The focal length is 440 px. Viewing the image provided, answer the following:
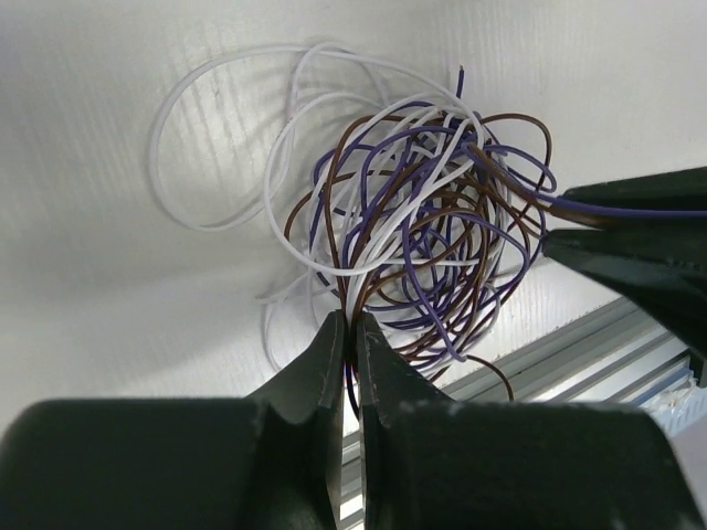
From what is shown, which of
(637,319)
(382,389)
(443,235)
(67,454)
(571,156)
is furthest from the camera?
(637,319)

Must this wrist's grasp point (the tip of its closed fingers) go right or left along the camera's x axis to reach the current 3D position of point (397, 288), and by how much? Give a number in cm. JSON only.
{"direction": "right", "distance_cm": 2.5}

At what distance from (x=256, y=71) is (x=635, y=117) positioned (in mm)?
204

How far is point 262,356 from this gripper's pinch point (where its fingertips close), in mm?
43

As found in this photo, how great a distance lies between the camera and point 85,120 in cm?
12.7

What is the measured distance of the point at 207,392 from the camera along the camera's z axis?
0.561 feet

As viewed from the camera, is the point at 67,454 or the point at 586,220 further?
the point at 586,220

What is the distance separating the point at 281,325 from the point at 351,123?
0.273 feet

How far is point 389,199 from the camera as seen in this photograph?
0.475ft

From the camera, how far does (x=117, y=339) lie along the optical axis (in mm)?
150

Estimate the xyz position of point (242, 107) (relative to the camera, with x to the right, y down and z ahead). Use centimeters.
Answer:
(-3.3, -5.7, 14.3)

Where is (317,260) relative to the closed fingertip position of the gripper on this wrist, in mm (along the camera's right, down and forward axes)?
(-8, -23, 18)

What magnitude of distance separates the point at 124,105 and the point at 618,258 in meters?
0.16

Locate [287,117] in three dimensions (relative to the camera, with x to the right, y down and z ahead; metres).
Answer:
(-0.019, -0.056, 0.150)

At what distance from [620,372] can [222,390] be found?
0.27 metres

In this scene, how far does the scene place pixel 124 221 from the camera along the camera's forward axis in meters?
0.14

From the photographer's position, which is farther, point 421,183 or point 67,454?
point 421,183

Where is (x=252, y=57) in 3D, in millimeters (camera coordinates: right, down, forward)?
(-29, -72, 140)

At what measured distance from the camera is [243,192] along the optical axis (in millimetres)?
152

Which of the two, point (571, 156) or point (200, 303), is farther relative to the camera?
point (571, 156)

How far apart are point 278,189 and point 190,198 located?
3.1 centimetres

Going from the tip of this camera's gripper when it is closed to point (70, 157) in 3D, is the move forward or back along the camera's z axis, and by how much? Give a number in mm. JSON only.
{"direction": "back", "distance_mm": 21}

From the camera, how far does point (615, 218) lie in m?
0.12

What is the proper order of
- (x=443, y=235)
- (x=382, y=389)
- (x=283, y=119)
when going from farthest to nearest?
(x=443, y=235) > (x=283, y=119) > (x=382, y=389)

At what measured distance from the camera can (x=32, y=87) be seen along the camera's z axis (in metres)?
0.12

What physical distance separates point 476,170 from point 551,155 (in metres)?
0.07

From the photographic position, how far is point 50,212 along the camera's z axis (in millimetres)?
131
